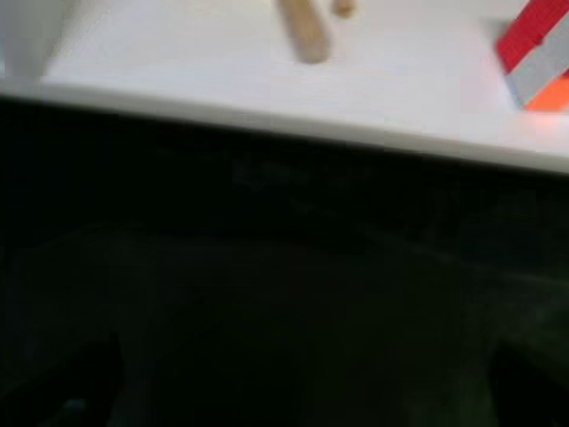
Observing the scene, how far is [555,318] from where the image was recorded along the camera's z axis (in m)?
0.26

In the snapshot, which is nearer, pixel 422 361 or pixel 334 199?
pixel 422 361

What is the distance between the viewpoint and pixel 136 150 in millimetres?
263

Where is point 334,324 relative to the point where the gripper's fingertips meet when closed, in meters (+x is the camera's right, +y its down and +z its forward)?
(0.025, 0.036, 0.134)

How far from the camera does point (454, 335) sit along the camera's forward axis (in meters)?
0.24

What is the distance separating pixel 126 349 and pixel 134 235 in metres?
0.07

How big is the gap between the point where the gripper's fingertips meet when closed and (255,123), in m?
0.11

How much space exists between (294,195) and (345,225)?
4.1 cm

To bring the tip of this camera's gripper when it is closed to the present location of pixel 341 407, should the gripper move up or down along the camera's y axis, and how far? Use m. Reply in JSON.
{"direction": "down", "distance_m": 0.076}

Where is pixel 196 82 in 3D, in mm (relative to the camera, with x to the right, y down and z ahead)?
(-39, -59, 177)

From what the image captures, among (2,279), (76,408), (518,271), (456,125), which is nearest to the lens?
(76,408)

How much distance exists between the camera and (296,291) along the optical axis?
0.24 m

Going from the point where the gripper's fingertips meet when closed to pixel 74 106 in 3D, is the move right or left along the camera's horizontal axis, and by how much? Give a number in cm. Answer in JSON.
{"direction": "left", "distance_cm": 9.7}

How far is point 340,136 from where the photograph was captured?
0.621 feet

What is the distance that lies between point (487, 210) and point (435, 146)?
0.13 m

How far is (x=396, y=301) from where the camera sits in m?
0.25

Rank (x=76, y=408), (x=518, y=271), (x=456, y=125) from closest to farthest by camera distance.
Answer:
(x=76, y=408) → (x=456, y=125) → (x=518, y=271)

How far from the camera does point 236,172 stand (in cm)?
26.8

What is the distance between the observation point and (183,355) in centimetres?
21.2

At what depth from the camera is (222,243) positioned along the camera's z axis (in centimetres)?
24.4

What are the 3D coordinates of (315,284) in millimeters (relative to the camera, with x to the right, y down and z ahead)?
(20, 44, 243)

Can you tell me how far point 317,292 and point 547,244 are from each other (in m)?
0.19

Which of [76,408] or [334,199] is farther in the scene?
[334,199]

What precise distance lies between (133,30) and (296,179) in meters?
0.13

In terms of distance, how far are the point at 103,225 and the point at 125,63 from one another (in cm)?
10.3

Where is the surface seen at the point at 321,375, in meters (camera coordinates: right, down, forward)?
(0.022, 0.092, 0.218)
